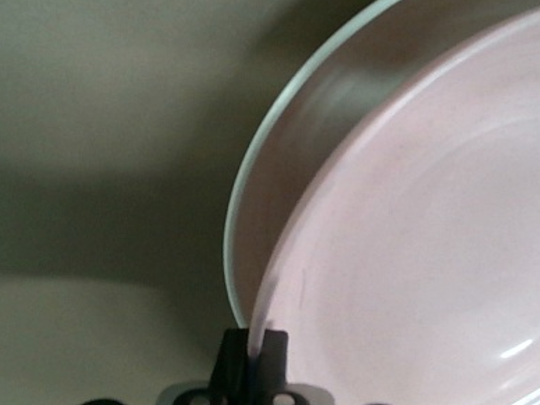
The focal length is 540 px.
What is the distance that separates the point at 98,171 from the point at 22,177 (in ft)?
0.074

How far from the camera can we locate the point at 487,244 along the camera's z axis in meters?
0.188

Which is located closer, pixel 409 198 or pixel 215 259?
pixel 409 198

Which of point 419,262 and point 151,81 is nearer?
point 151,81

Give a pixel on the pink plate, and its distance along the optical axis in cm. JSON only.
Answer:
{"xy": [507, 241], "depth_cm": 18.9}

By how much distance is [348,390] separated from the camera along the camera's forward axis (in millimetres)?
190

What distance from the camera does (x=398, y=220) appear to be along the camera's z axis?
173 millimetres

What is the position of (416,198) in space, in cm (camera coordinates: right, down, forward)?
(4.7, -0.1, 17.1)

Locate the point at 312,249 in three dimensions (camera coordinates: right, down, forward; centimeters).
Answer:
(1.3, 1.4, 16.0)

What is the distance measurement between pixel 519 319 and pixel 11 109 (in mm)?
192

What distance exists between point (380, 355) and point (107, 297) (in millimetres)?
100

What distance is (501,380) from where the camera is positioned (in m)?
0.214

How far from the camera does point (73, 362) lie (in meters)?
0.213

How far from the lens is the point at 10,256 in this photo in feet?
0.599

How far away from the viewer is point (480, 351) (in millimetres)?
208

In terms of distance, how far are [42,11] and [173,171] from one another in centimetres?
6.1

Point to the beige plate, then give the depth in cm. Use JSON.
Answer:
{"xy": [395, 13], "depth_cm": 15.9}

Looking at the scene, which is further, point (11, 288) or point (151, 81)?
point (11, 288)

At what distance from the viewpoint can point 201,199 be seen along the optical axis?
0.608 feet
